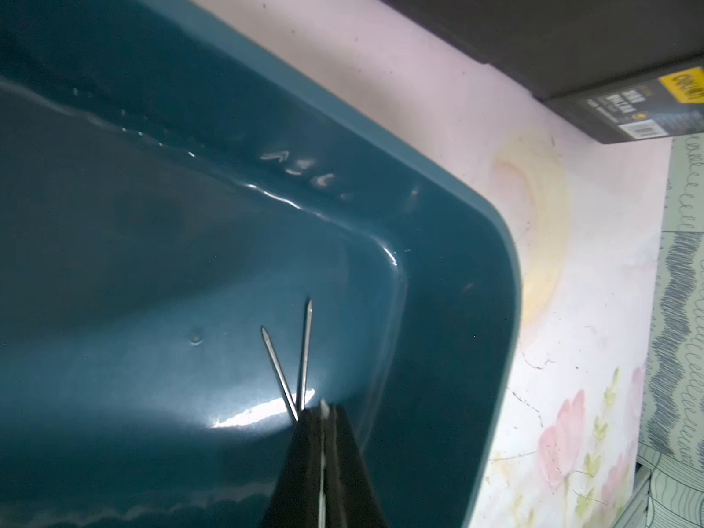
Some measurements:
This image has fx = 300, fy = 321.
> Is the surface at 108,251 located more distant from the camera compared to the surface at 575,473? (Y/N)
N
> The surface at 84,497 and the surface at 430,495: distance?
0.142 metres
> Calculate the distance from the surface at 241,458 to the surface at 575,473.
0.432 metres
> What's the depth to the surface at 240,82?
0.065 metres
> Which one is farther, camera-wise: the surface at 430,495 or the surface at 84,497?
the surface at 430,495
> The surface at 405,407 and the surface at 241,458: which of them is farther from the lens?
the surface at 405,407
